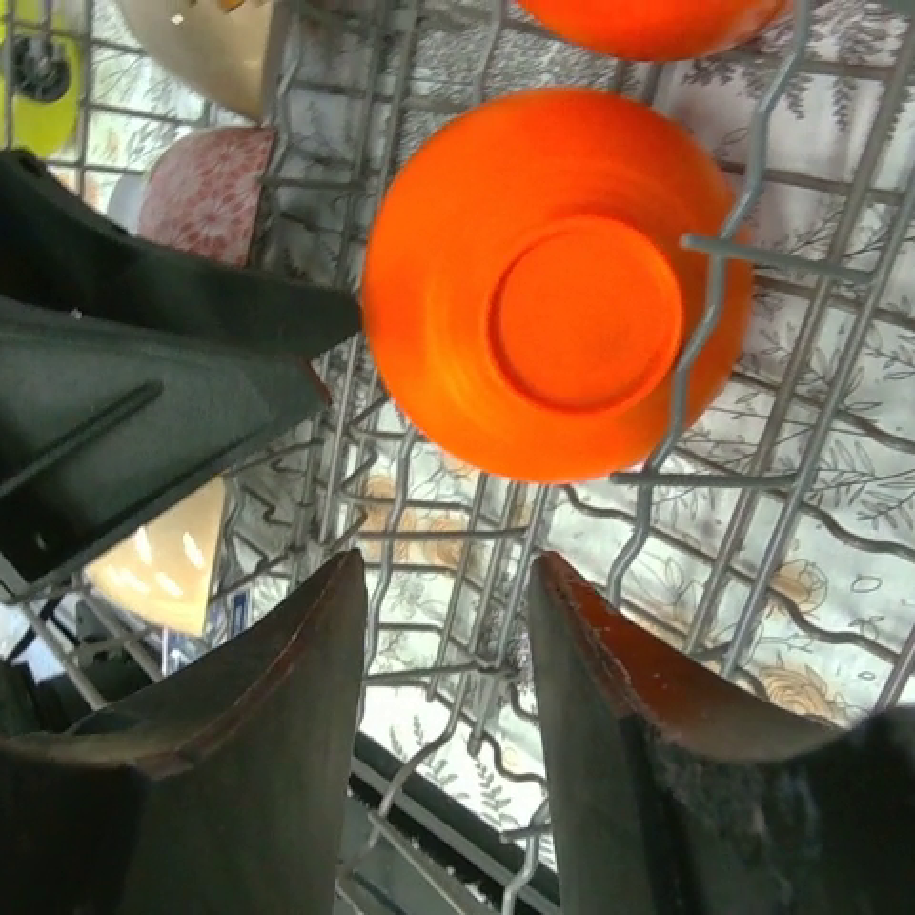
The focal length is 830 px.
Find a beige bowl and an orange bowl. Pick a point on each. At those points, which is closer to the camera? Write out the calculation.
Beige bowl: pixel (208, 39), depth: about 28.1 cm
Orange bowl: pixel (534, 281), depth: about 19.2 cm
Comparison: 19.2 < 28.1
Closer to the camera: orange bowl
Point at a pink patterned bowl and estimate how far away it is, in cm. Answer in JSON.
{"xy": [203, 189], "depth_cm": 29.5}
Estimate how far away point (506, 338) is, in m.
0.198
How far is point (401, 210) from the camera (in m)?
0.224
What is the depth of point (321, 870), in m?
0.097
